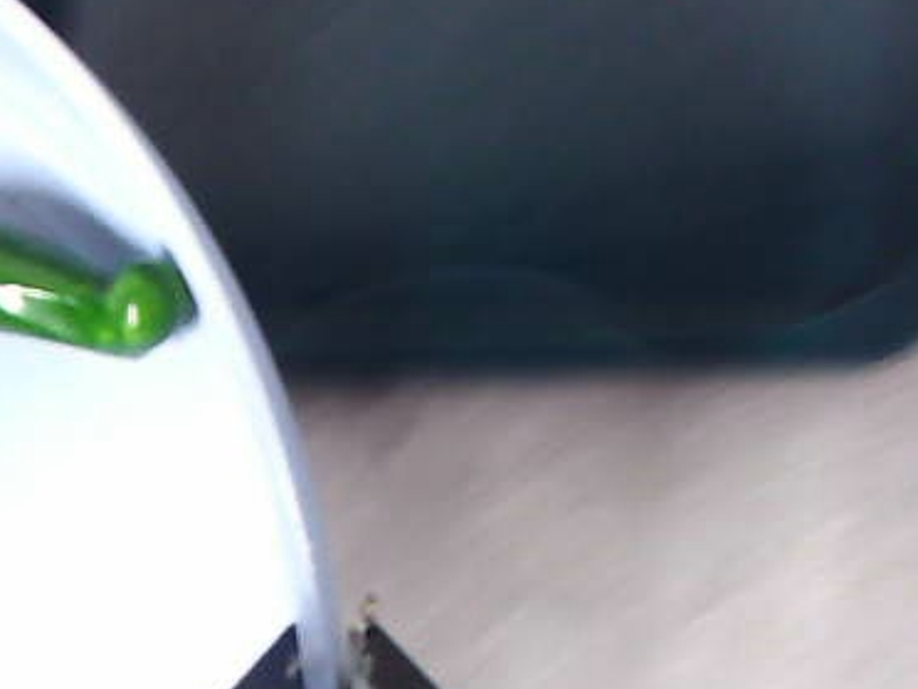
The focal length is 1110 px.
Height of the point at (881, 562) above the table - 0 inches
